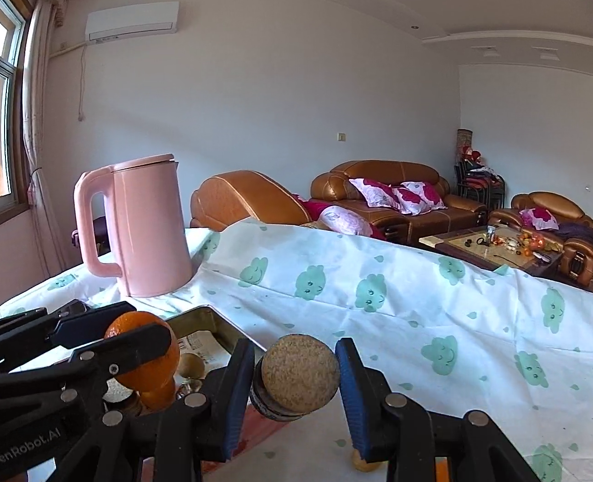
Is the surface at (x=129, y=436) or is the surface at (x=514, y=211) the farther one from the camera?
The surface at (x=514, y=211).
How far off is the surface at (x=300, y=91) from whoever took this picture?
252.9 centimeters.
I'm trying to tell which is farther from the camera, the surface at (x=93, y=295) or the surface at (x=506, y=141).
The surface at (x=506, y=141).
